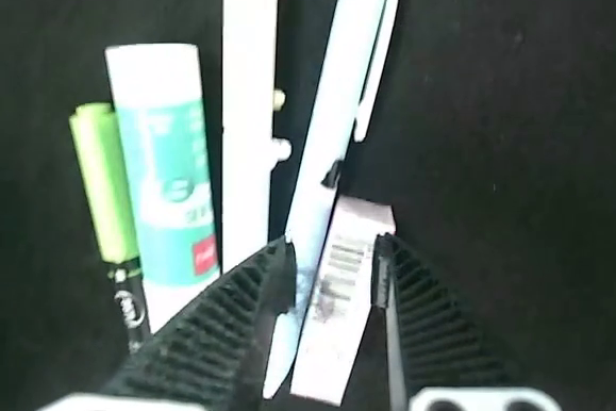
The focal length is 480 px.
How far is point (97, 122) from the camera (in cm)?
12.3
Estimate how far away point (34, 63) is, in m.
0.128
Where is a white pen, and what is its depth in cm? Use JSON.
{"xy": [346, 80], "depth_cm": 11.8}
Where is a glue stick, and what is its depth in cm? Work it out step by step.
Location: (170, 176)
Edges: (129, 189), (209, 179)
Size in pixels = √((209 − 129)² + (189 − 179)²) = 81 px
Real size ≈ 2.0 cm
Distance from the camera = focal length × real size / size in pixels = 480 × 2.0 / 81 = 11.9 cm
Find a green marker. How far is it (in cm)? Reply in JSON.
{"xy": [101, 176], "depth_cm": 12.7}
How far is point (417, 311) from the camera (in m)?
0.103
